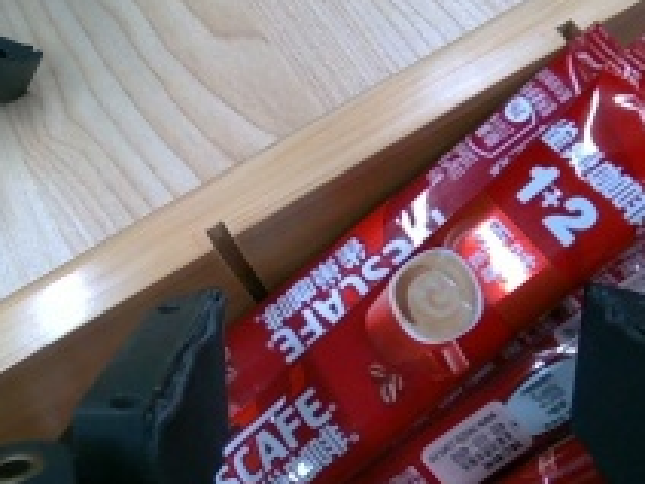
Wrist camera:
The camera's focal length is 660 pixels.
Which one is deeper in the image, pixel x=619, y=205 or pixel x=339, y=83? pixel x=339, y=83
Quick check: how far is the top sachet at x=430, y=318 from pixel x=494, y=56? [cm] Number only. 4.7
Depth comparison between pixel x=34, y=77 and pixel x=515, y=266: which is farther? pixel x=34, y=77
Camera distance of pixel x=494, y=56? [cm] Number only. 11.5
